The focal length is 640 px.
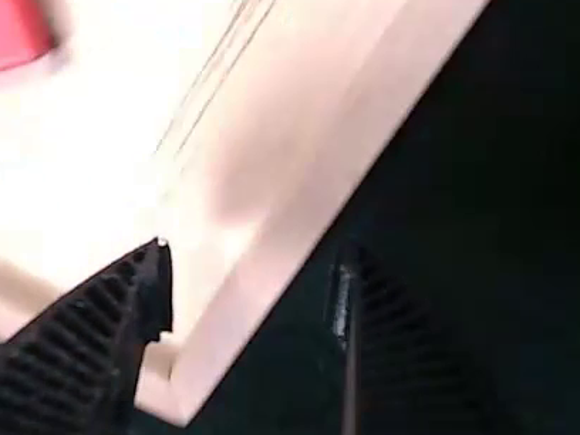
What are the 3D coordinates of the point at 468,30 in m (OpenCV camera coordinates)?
(0.033, -0.035, 0.123)

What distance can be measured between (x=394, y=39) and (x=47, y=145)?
0.238 feet

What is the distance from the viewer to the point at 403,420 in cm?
8.7

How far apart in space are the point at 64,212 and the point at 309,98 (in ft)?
0.19

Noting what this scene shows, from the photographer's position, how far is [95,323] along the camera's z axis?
0.340ft

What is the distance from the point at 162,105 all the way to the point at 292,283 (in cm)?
5.1

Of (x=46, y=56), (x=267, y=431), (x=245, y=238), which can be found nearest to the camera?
(x=46, y=56)

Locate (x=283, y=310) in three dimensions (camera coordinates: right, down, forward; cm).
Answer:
(-0.2, 2.2, 15.2)

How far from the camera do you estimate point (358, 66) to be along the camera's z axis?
12.4 cm

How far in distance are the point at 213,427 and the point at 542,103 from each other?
109 mm

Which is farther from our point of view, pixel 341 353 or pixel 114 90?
pixel 341 353

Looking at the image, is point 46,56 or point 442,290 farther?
point 442,290

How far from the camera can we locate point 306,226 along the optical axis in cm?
14.1

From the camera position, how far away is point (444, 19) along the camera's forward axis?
121 millimetres

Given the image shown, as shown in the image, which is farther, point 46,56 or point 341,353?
point 341,353

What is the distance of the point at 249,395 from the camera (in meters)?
0.16

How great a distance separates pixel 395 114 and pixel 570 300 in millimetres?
62

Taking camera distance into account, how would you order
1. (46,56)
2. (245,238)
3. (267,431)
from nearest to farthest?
(46,56) < (245,238) < (267,431)

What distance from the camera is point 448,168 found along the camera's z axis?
13.7cm

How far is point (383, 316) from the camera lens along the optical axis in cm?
10.7

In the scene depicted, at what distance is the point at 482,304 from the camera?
0.505 feet

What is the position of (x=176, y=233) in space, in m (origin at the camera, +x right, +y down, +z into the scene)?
(-0.025, 0.004, 0.141)

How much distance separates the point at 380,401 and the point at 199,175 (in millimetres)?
63
